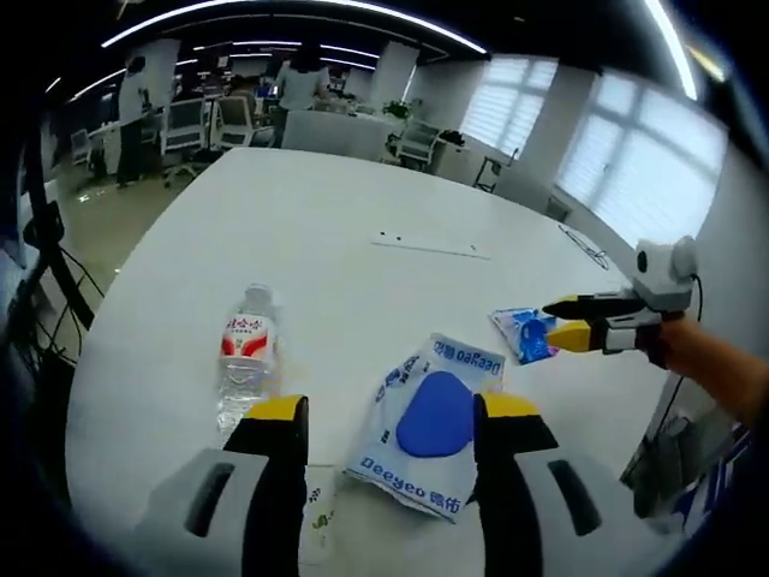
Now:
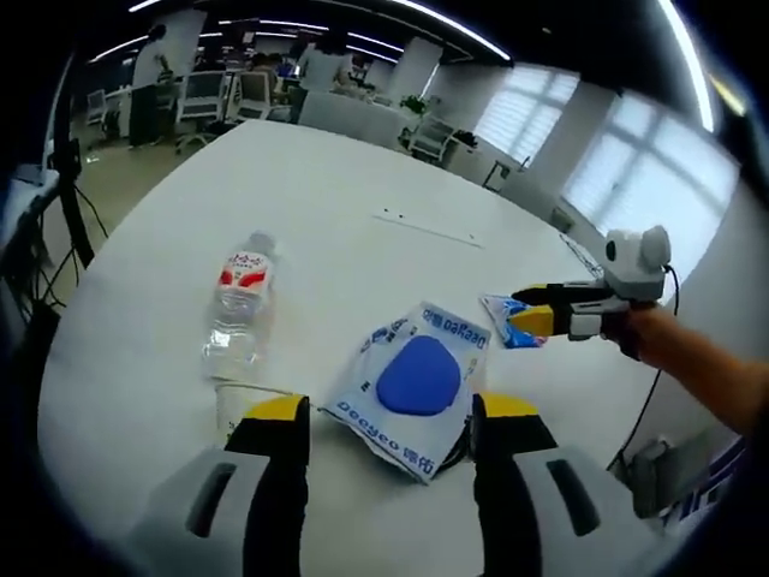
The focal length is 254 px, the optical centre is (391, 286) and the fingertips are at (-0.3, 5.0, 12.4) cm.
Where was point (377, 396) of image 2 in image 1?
[398, 443]
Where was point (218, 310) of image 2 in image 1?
[225, 383]
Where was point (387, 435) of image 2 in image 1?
[413, 483]
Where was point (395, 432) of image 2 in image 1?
[420, 479]
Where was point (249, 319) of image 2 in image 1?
[257, 387]
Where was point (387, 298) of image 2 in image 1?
[393, 332]
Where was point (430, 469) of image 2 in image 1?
[457, 508]
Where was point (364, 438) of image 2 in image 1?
[391, 492]
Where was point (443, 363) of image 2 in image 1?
[460, 397]
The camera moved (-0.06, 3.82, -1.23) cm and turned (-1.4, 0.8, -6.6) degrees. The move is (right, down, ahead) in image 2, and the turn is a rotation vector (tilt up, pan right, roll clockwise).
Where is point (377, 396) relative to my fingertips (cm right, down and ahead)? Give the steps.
In image 1: (398, 443)
Lens distortion: too large to triangulate
Depth by eye ≈ 20.9 cm
Right of the camera ≈ -1.2 cm
Down from the camera ≈ 9.7 cm
Offset = (right, down, depth) - fingertips = (-1.2, 9.7, 20.9) - (-0.3, 5.0, 12.4) = (-0.9, 4.7, 8.5) cm
Between the fingers? no
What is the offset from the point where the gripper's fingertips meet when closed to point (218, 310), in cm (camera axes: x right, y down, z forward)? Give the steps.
In image 1: (225, 383)
Lens distortion: too large to triangulate
Depth by eye ≈ 17.7 cm
Right of the camera ≈ -14.6 cm
Down from the camera ≈ 2.1 cm
Offset = (right, down, depth) - fingertips = (-14.6, 2.1, 17.7) - (-0.3, 5.0, 12.4) = (-14.3, -2.9, 5.3) cm
Between the fingers? no
